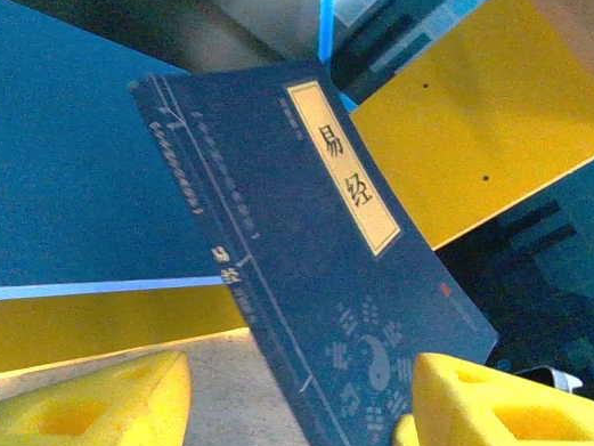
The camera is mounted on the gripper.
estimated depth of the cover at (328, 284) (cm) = 18.4
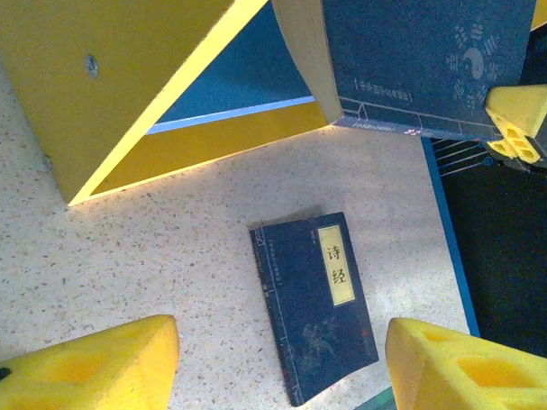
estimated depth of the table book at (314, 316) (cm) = 38.6
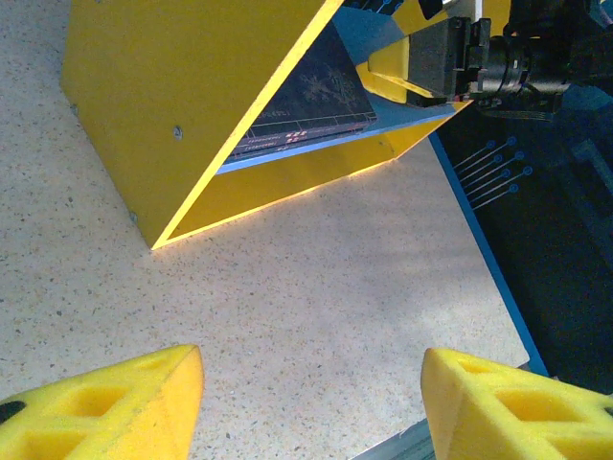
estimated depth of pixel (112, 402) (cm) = 7.0
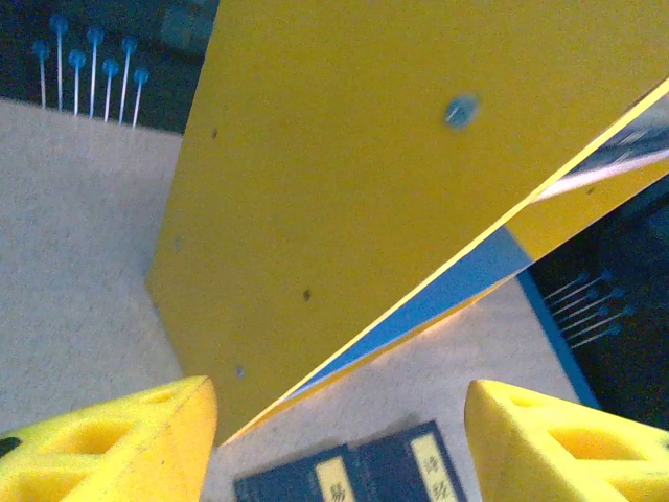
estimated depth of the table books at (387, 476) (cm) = 46.6
